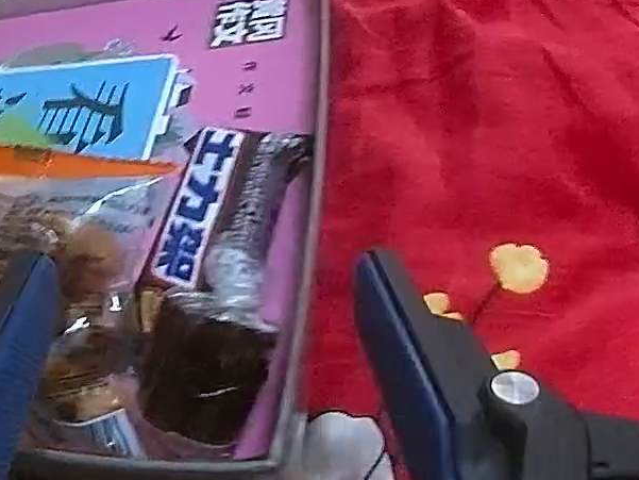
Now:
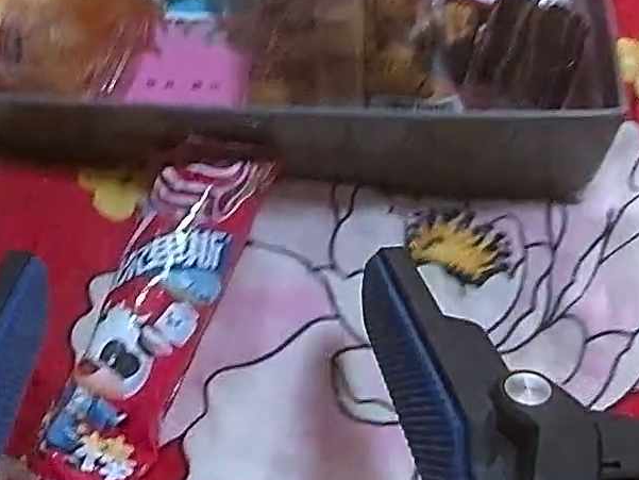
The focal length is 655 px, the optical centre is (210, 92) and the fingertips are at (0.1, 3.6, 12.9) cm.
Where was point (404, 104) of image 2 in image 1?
[46, 426]
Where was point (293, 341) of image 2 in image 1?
out of view
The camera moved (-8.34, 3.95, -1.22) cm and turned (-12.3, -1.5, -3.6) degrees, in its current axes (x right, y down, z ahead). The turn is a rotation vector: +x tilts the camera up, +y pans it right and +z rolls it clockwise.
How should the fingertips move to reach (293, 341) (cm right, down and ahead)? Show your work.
Same point in image 1: out of view, so can't triangulate
Estimated depth ~ 14.6 cm
Right of the camera ~ 2.0 cm
Down from the camera ~ 5.9 cm
Offset = (right, down, depth) - fingertips = (2.0, 5.9, 14.6) - (0.1, 3.6, 12.9) = (1.9, 2.3, 1.7) cm
Between the fingers? no
